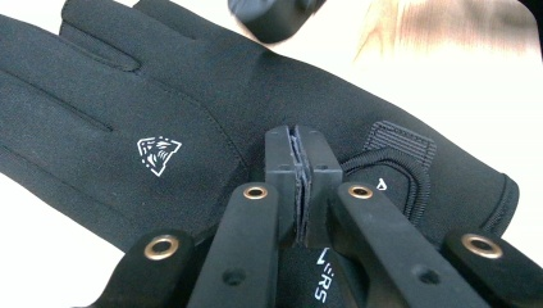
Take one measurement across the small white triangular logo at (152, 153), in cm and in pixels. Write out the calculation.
Physical size: about 1.7 cm
Edge pixels: (145, 164), (163, 138)
Size in pixels = sqrt((163 - 145)^2 + (164 - 138)^2) = 32 px
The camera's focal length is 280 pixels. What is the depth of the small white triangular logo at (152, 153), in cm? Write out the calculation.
Distance = focal length * physical size / size in pixels = 280 * 1.7 / 32 = 14.9 cm
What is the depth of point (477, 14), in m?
0.231
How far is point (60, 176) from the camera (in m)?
0.133
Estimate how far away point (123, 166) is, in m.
0.141
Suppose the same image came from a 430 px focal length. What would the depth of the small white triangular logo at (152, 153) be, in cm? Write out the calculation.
Distance = focal length * physical size / size in pixels = 430 * 1.7 / 32 = 22.8 cm
